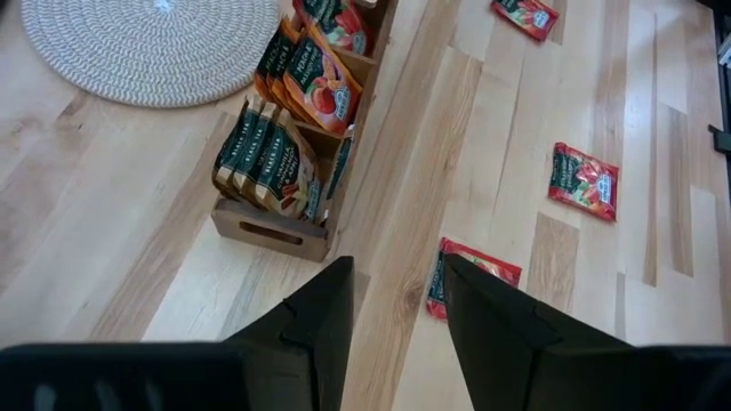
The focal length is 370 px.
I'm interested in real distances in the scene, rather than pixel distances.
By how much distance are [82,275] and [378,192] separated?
218 mm

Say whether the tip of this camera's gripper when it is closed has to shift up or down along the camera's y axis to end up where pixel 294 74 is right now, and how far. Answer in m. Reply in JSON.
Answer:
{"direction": "up", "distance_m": 0.111}

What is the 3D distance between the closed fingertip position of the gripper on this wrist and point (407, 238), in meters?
0.198

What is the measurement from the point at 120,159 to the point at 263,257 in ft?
0.423

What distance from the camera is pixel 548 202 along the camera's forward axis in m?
0.352

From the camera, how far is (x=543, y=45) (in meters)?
0.428

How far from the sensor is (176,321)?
24.6 cm

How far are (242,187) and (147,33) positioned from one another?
19.6cm

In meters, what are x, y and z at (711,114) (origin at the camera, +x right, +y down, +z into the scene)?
(0.431, -0.119, 0.461)

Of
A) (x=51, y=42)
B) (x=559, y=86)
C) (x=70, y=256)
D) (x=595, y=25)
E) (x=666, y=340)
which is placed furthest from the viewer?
(x=595, y=25)

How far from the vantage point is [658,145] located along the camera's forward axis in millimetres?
418

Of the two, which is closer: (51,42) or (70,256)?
(70,256)

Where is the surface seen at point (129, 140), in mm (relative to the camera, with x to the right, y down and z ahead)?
(-181, -52, 278)

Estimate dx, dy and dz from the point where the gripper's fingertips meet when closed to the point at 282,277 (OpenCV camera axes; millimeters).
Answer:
(-73, 32, 162)

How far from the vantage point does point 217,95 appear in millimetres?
302

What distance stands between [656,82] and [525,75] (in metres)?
0.194

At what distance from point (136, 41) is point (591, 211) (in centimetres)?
43.4

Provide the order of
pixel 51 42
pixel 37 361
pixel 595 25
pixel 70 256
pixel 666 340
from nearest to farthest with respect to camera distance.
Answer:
pixel 37 361 → pixel 70 256 → pixel 51 42 → pixel 666 340 → pixel 595 25

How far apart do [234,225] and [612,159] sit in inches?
15.18

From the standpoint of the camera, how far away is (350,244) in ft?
0.960

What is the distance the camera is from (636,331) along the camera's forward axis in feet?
1.074

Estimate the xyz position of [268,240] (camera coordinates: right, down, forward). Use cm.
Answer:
(-6.8, 2.2, 25.6)

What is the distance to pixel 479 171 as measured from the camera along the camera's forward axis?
1.135 ft

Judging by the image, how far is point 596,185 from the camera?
1.211 feet

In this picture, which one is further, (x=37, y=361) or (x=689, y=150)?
(x=689, y=150)

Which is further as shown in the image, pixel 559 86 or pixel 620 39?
pixel 620 39

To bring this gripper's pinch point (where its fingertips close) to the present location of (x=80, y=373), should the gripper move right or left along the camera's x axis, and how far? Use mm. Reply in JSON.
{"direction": "left", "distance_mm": 37}
